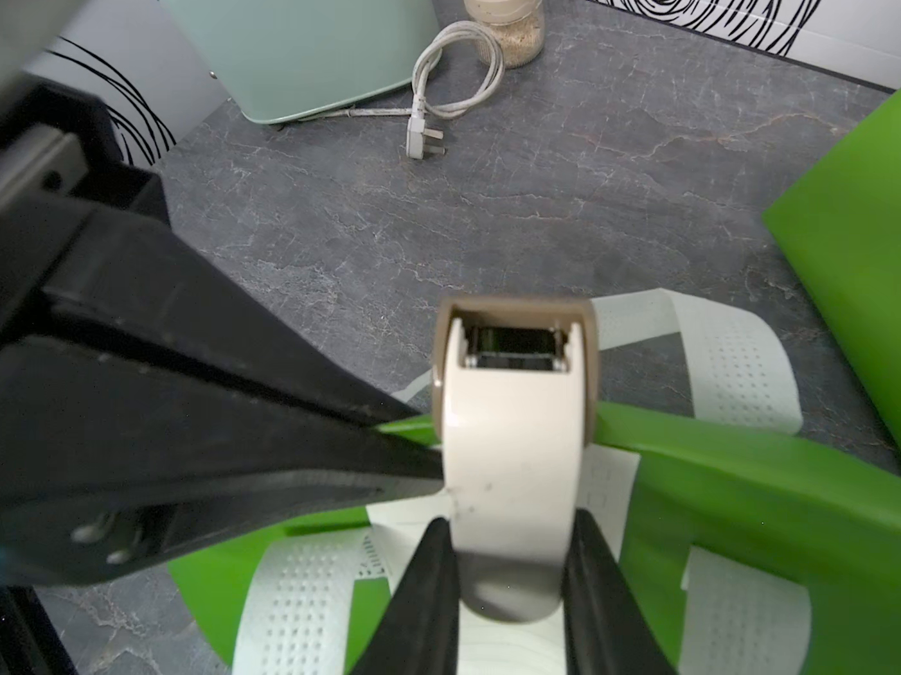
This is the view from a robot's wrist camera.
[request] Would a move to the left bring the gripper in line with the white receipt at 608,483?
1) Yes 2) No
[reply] 2
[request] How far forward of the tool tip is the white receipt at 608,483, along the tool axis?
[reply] 0.6 centimeters
